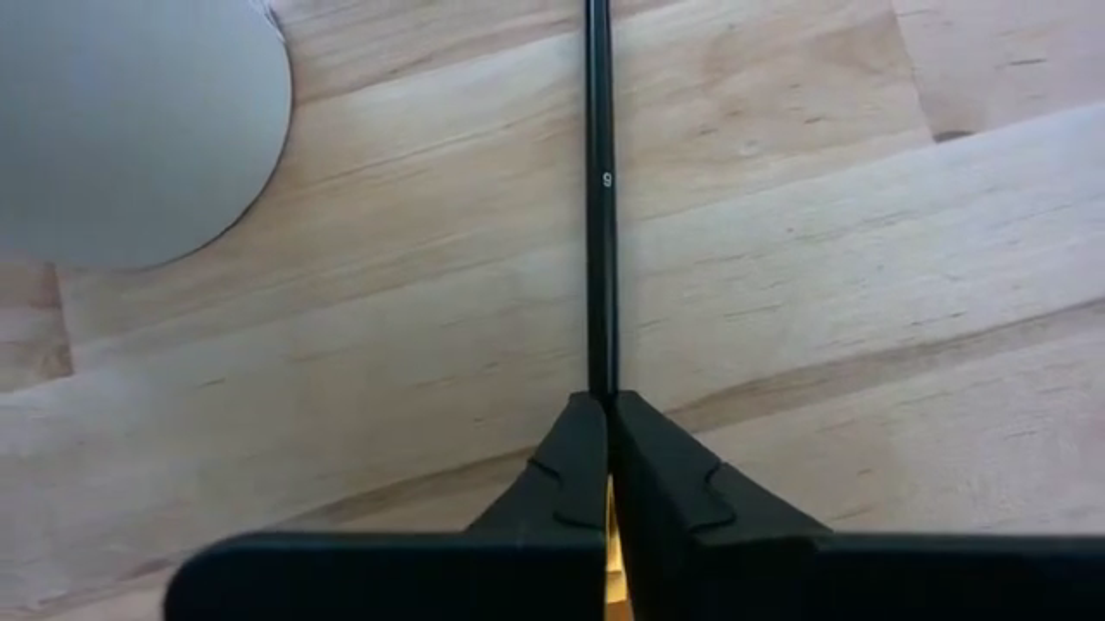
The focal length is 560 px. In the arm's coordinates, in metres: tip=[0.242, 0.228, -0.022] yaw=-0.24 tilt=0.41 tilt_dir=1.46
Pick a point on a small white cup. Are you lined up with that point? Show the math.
Small white cup: pixel (119, 119)
Spot straight below the gripper: (608, 408)
Error right in the picture ≈ -0.113 m
Error up in the picture ≈ 0.067 m
Picture right, in the arm's axes = (cos(yaw), sin(yaw)) = (cos(-0.24), sin(-0.24)) = (0.971, -0.238)
Picture up, in the arm's axes = (-sin(yaw), cos(yaw)) = (0.238, 0.971)
Move = error right · picture right + error up · picture up = -0.113 · (0.971, -0.238) + 0.067 · (0.238, 0.971) = (-0.094, 0.092) m
New position = tip + move = (0.242, 0.228) + (-0.094, 0.092) = (0.148, 0.320) m
Length of the move = √((-0.094)² + 0.092²) = 0.132 m
Lined up (within 0.02 m)? 0.132 ≥ 0.02, so no
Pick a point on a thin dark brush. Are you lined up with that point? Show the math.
Thin dark brush: pixel (598, 190)
Spot straight below the gripper: (608, 408)
Error right in the picture ≈ -0.002 m
Error up in the picture ≈ 0.046 m
Picture right, in the arm's axes = (cos(yaw), sin(yaw)) = (cos(-0.24), sin(-0.24)) = (0.971, -0.238)
Picture up, in the arm's axes = (-sin(yaw), cos(yaw)) = (0.238, 0.971)
Move = error right · picture right + error up · picture up = -0.002 · (0.971, -0.238) + 0.046 · (0.238, 0.971) = (0.009, 0.045) m
New position = tip + move = (0.242, 0.228) + (0.009, 0.045) = (0.251, 0.273) m
Length of the move = √(0.009² + 0.045²) = 0.046 m
Lined up (within 0.02 m)? 0.046 ≥ 0.02, so no
